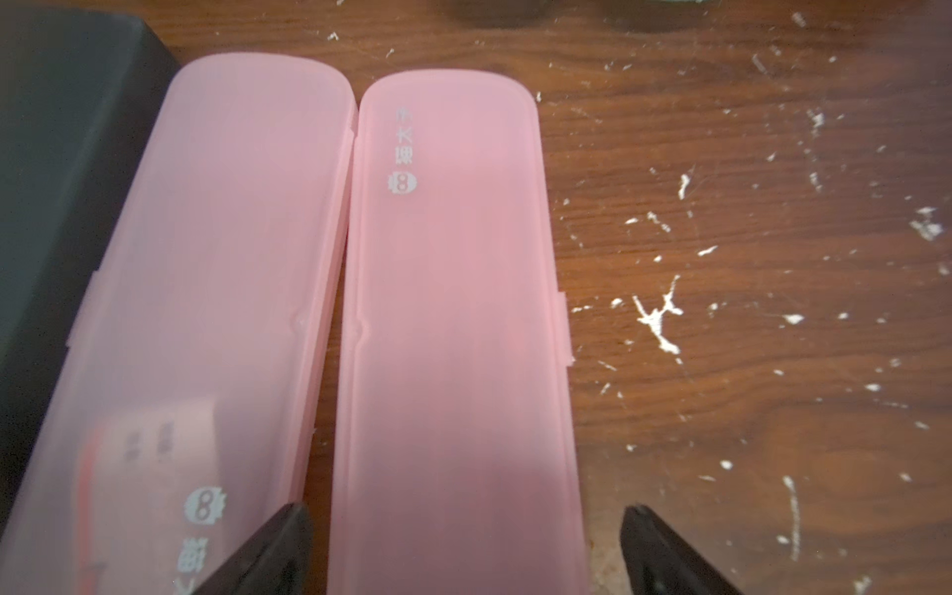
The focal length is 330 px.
1. I need to point straight at the dark green case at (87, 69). How much left/right, how much up/down?
14.3 cm left / 11.0 cm up
